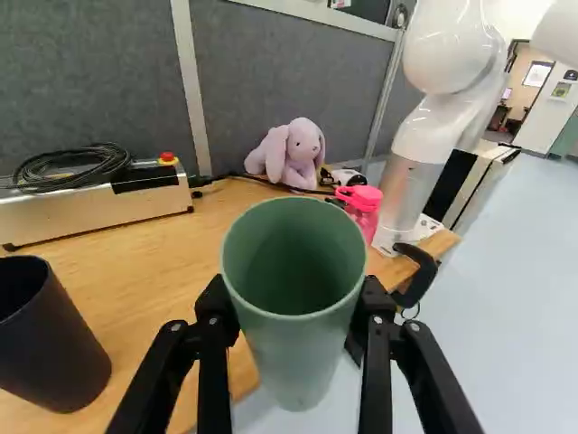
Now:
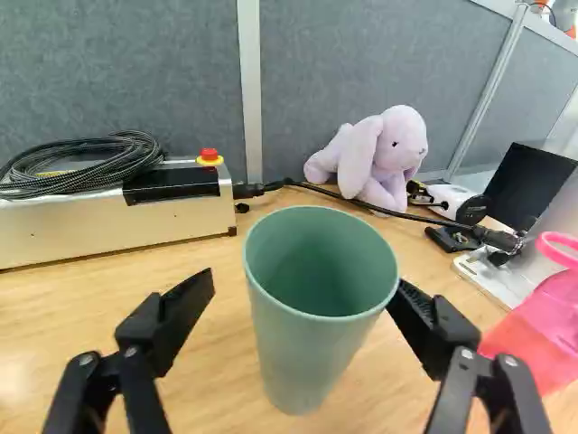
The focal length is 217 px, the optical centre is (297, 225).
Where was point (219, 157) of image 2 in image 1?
[175, 158]
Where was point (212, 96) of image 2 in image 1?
[164, 112]
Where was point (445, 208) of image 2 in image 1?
[339, 185]
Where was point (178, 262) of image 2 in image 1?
[154, 231]
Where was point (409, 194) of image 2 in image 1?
[320, 177]
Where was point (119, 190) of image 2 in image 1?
[108, 184]
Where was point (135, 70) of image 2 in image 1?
[102, 96]
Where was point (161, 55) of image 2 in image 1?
[122, 85]
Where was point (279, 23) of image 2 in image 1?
[211, 59]
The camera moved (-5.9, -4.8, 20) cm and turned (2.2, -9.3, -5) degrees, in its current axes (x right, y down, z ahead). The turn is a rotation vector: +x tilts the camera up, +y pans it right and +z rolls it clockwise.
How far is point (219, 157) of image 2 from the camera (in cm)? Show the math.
Same point in image 1: (175, 158)
Lens distortion: small
Without the rotation = (175, 158) rotated by (-2.2, 9.3, 5) degrees = (224, 163)
Shift in y = 163 - 157 = 6 px, too small to triangulate
Depth by eye ~ 37.7 cm
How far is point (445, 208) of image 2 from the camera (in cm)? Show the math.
Same point in image 1: (339, 185)
Lens distortion: small
Without the rotation = (339, 185) rotated by (-2.2, 9.3, 5) degrees = (380, 197)
Shift in x = 380 - 445 = -65 px
Pixels from centre = 380 - 297 = 83 px
Depth = (focal length * move right - pixels from centre * move ahead) / shift = (217 * (-5.9) - 83 * 20) / (-65) = (-1280.3 - 1660) / (-65) = -2940.3 / (-65) = 45.2 cm
